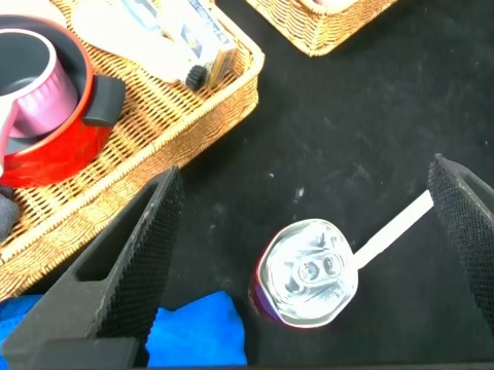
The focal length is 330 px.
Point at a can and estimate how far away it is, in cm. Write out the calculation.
Location: (304, 286)
Edge pixels: (283, 323), (333, 225)
Apparent size = √((333 - 283)² + (323 - 225)²) = 110 px
Real size ≈ 5.8 cm
Depth = focal length · real size / apparent size = 330 · 5.8 / 110 = 17.4 cm
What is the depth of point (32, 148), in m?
0.248
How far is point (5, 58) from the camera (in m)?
0.304
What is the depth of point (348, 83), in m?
0.404
